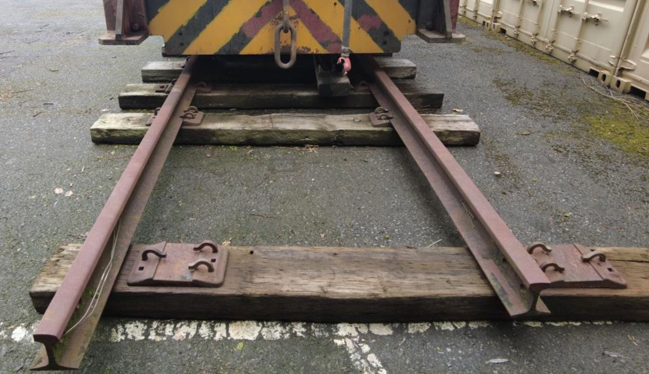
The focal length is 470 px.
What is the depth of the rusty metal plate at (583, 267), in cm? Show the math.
Edge pixels: (527, 247), (626, 286)
Real span ≈ 36.3 cm
Span in pixels = √((626 - 527)² + (286 - 247)²) = 106 px
Distance from the camera = focal length × real span / span in pixels = 470 × 36.3 / 106 = 161.0 cm
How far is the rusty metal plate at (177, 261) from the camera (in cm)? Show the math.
Edge pixels: (133, 263), (227, 264)
Real span ≈ 31.4 cm
Span in pixels = √((227 - 133)² + (264 - 263)²) = 94 px
Distance from the camera = focal length × real span / span in pixels = 470 × 31.4 / 94 = 157.0 cm
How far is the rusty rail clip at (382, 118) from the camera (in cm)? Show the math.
Edge pixels: (368, 117), (392, 117)
Real span ≈ 15.1 cm
Span in pixels = 392 - 368 = 24 px
Distance from the camera = focal length × real span / span in pixels = 470 × 15.1 / 24 = 295.7 cm
